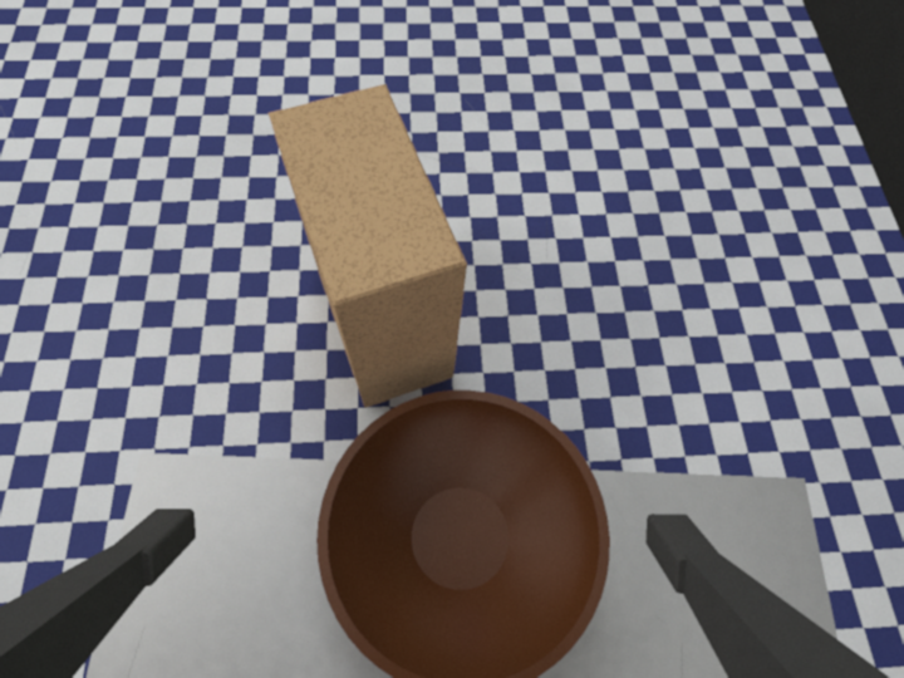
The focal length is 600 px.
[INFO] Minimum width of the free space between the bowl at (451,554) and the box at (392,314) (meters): 0.01 meters
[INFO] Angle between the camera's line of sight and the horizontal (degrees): 66°
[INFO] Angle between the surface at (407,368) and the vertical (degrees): 0°
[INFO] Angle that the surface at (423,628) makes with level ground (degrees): 43°
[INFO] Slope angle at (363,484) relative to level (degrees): 47°
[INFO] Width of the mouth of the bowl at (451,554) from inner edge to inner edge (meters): 0.09 meters
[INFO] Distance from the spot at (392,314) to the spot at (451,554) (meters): 0.09 meters
